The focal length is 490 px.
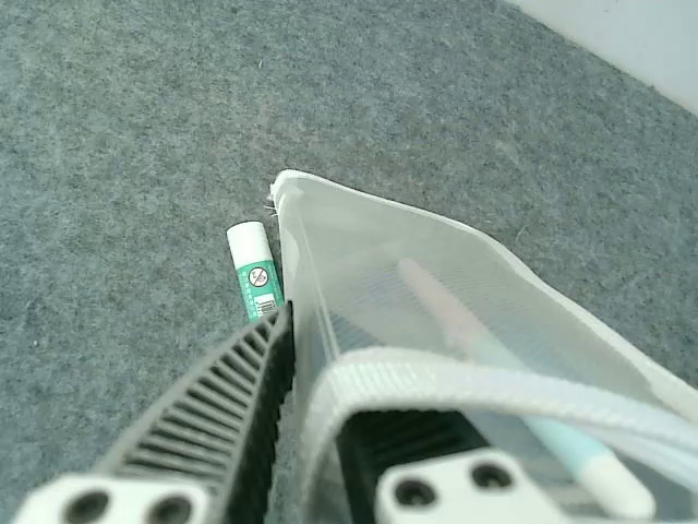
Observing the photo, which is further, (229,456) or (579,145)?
(579,145)

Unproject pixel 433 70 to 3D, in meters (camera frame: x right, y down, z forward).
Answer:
(0.066, -0.153, 0.386)

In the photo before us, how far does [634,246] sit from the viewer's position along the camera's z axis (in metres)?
0.372

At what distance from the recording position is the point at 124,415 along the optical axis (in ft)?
0.803

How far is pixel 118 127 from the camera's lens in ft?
0.981

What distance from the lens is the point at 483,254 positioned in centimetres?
32.9

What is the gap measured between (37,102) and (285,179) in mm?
152

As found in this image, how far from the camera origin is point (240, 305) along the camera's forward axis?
0.277m

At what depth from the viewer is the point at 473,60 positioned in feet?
1.319

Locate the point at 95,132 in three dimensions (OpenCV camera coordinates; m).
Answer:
(-0.151, -0.080, 0.294)

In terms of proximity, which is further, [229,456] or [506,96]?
[506,96]

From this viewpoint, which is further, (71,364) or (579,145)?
(579,145)

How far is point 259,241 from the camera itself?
28.2 cm

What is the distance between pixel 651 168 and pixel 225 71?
346 mm

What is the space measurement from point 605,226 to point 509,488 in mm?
349

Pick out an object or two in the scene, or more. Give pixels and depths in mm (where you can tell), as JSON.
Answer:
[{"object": "mesh pouch", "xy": [436, 295]}, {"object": "pale pen", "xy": [459, 321]}, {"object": "table", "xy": [109, 164], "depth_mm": 289}, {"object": "glue stick", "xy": [254, 272], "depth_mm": 273}]

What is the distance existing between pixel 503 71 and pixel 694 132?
190 millimetres

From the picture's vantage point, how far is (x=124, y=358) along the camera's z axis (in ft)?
0.831
